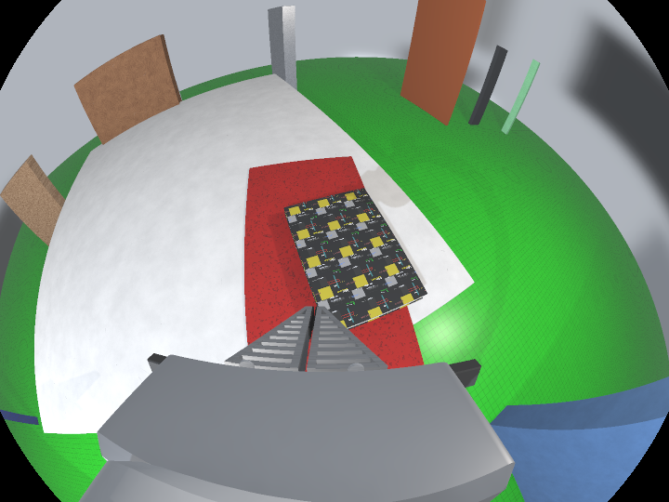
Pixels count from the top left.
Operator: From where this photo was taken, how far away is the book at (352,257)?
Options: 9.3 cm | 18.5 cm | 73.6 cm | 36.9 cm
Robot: 36.9 cm
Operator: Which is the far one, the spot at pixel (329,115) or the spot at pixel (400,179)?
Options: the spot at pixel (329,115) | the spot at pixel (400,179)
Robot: the spot at pixel (329,115)
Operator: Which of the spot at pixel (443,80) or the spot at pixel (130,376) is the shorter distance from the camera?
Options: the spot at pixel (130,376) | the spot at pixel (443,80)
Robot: the spot at pixel (130,376)
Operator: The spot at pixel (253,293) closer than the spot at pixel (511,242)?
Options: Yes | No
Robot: Yes
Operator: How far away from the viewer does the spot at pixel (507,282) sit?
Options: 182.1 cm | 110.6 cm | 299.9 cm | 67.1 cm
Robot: 110.6 cm
